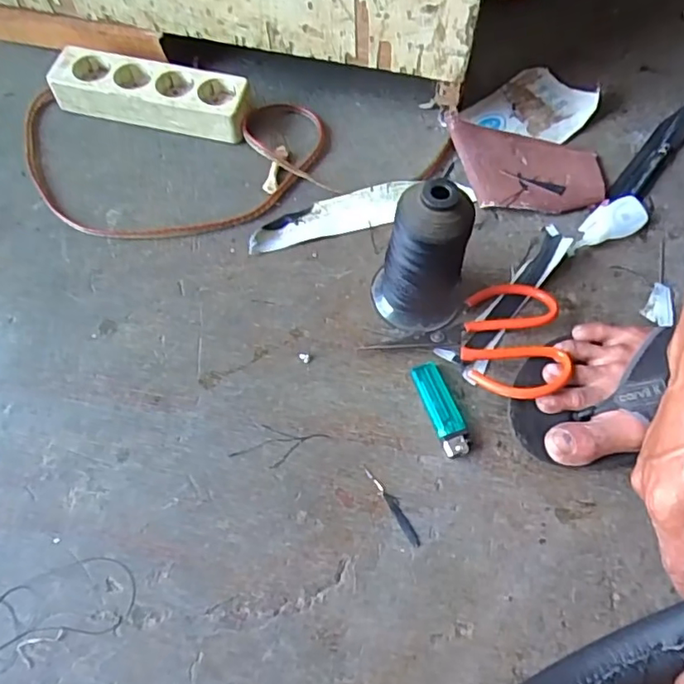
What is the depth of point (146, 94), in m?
0.571
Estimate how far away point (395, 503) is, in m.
0.434
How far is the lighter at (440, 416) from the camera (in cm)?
46.7
